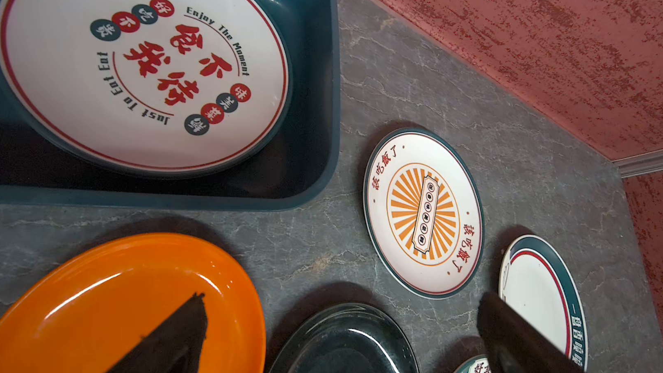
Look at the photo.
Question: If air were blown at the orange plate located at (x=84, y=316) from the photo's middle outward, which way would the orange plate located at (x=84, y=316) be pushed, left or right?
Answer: left

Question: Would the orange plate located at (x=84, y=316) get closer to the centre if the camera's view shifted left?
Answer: yes

